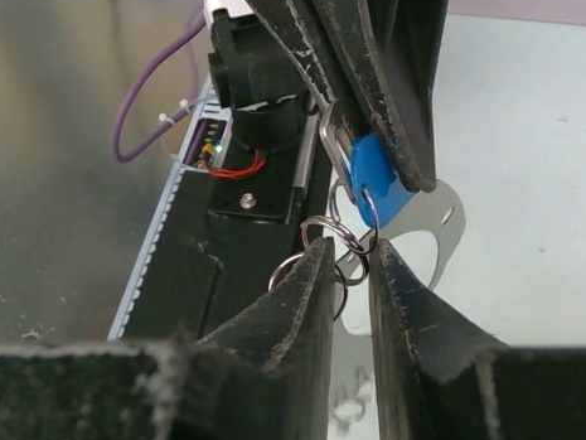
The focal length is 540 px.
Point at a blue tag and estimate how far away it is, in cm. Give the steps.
Position in the image: (373, 172)
Opposite edges: (353, 150), (393, 217)
Apparent size = sqrt((393 - 353)^2 + (217 - 150)^2) = 78 px
True size ≈ 2.0 cm
Distance = focal length * true size / apparent size = 540 * 2.0 / 78 = 13.8 cm
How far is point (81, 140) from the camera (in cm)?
54.3
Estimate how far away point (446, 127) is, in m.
0.568
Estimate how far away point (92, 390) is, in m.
0.033
